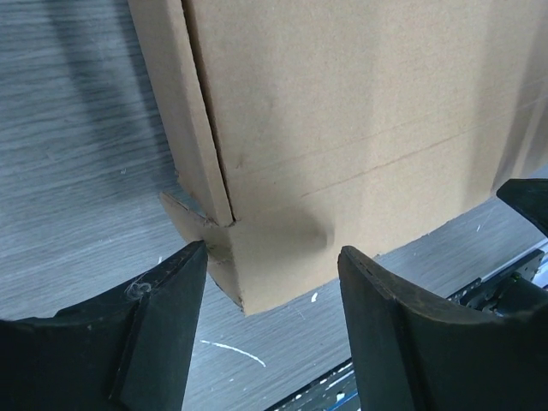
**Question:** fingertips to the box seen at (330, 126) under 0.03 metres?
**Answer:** nope

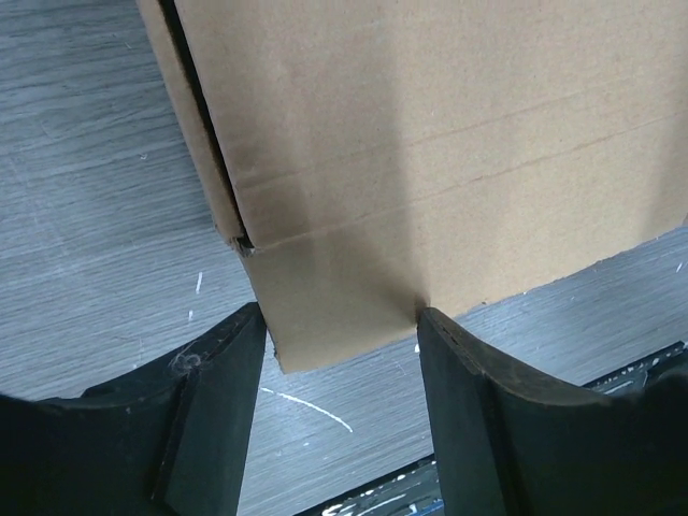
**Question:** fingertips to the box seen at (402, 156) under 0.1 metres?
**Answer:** yep

